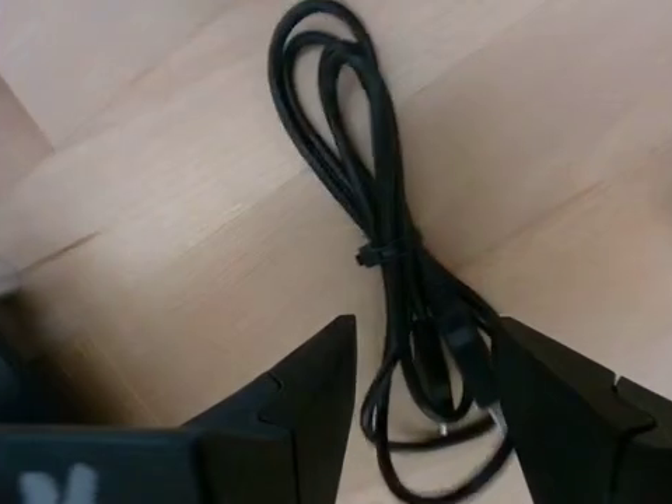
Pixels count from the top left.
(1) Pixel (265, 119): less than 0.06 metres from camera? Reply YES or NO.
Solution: NO.
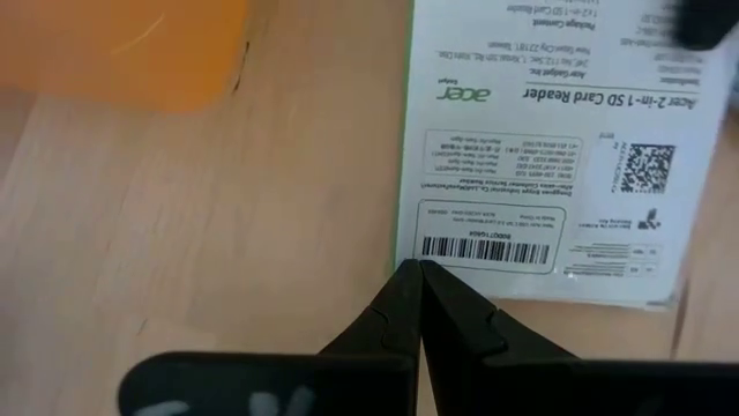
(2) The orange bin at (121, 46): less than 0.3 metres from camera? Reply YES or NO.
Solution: YES.
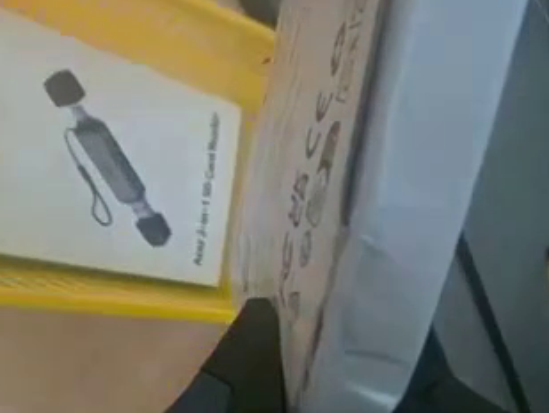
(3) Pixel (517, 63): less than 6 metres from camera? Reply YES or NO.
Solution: YES.
